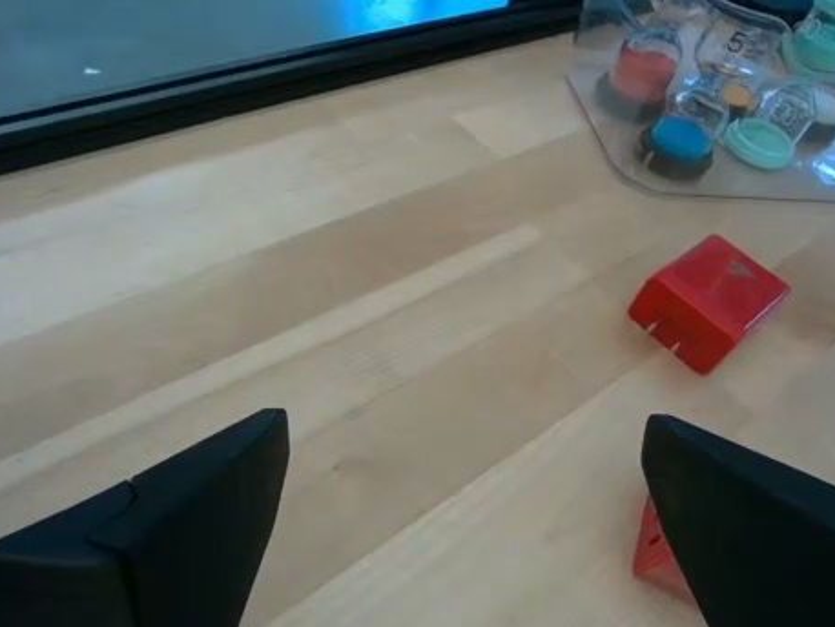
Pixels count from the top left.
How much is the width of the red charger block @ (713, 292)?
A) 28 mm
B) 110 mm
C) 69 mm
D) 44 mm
D)
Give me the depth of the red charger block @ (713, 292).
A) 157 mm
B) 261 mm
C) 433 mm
B)
